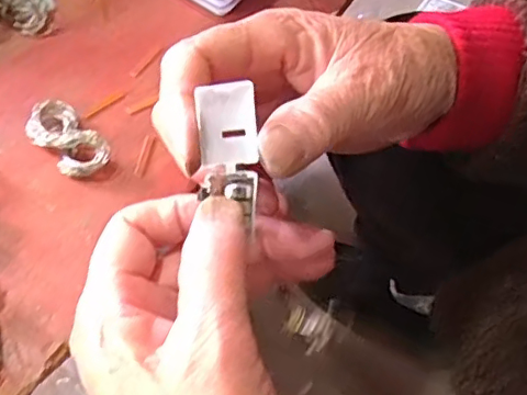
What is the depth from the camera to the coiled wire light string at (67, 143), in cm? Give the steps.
Opposite edges: (34, 106), (100, 172)
Real size parallel to the image plane ≈ 4.2 cm
Size in the image = √((100 - 34)² + (172 - 106)²) = 93 px
Focal length ≈ 620 px
Depth = focal length · real size / size in the image = 620 · 4.2 / 93 = 28.0 cm
